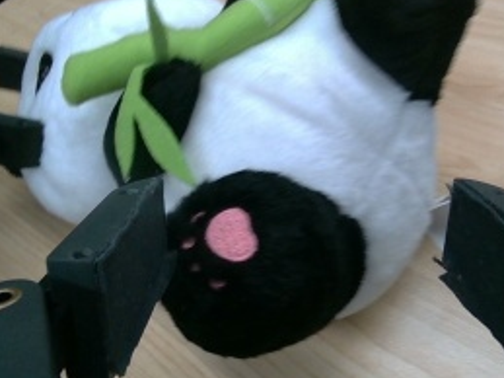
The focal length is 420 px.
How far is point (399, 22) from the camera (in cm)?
14.2
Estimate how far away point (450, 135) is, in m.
0.247
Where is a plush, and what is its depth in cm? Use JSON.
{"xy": [255, 96], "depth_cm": 15.1}
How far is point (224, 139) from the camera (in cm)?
15.2
